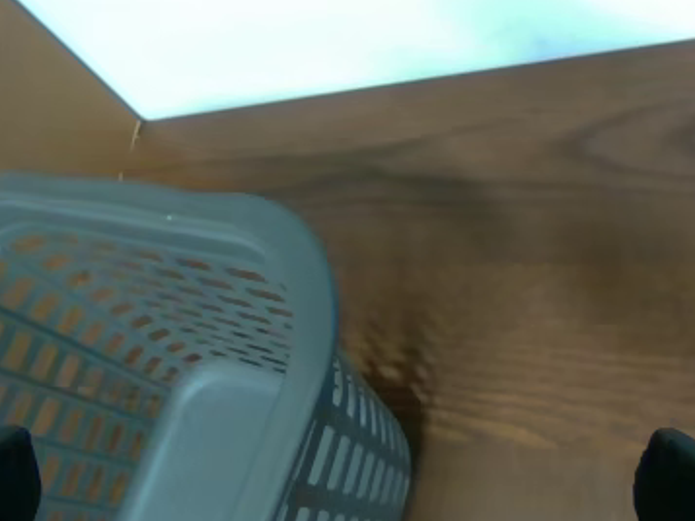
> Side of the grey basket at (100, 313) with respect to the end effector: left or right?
Left
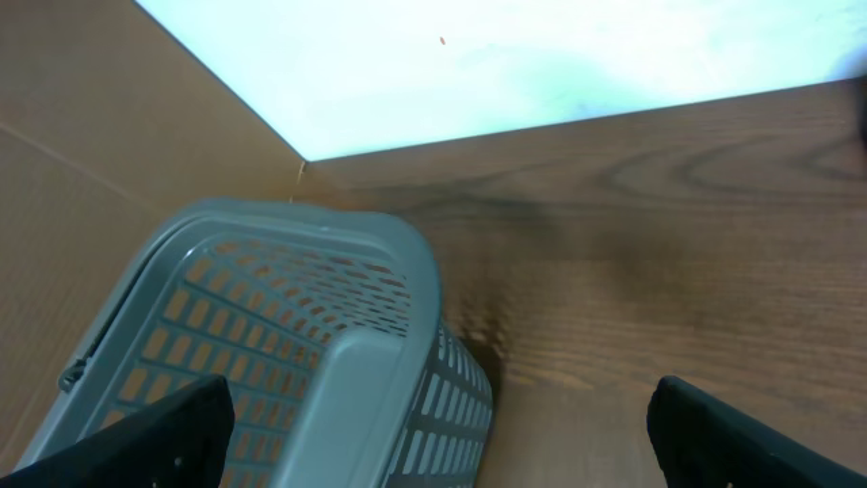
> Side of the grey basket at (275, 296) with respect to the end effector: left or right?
Left
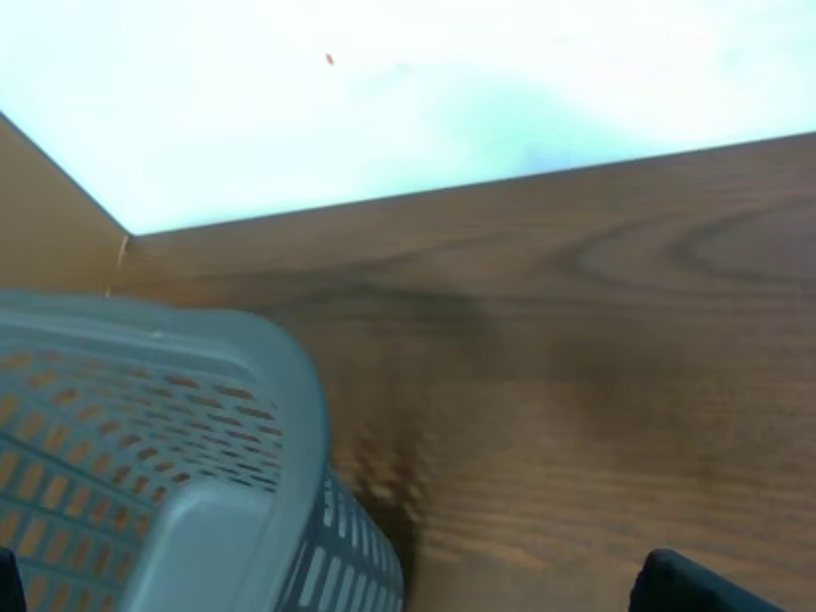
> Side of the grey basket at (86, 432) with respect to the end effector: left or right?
Left
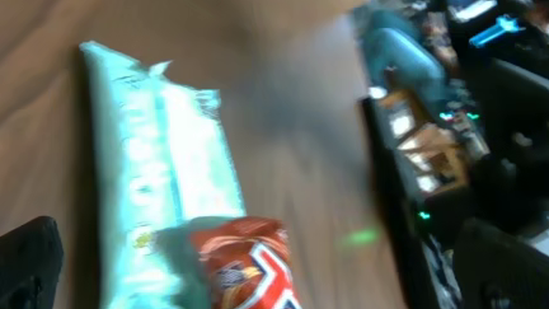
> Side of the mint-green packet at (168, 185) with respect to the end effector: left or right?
Left
